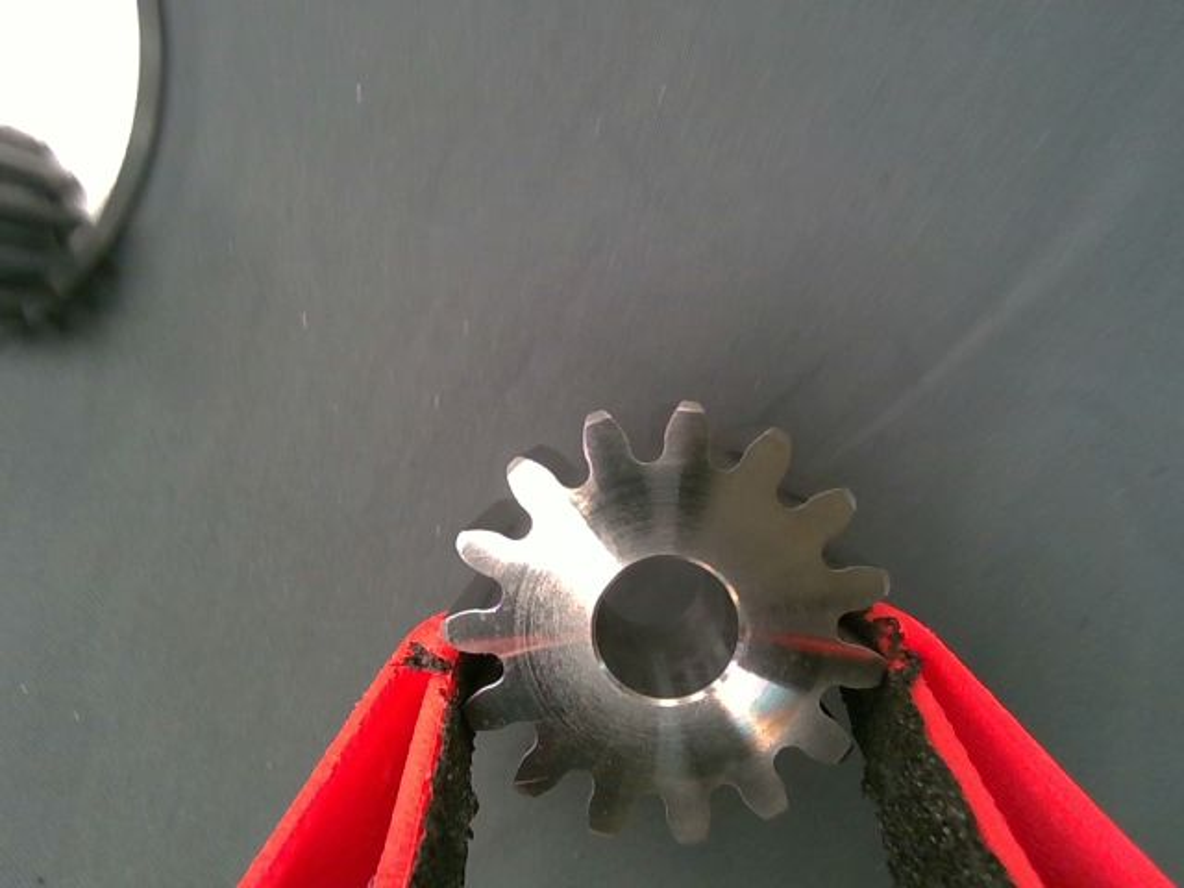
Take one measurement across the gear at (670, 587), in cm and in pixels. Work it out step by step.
Physical span ≈ 4.3 cm
Edges: (647, 792), (691, 404)
Apparent span = √((691 - 647)² + (792 - 404)²) = 390 px
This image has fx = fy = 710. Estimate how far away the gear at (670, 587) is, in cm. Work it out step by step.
Distance from the camera = focal length × physical span / apparent span = 710 × 4.3 / 390 = 7.8 cm
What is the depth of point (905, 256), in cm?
14.3
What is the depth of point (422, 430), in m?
0.148
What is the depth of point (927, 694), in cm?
7.3
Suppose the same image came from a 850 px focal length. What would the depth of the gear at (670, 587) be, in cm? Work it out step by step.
Distance from the camera = focal length × physical span / apparent span = 850 × 4.3 / 390 = 9.4 cm
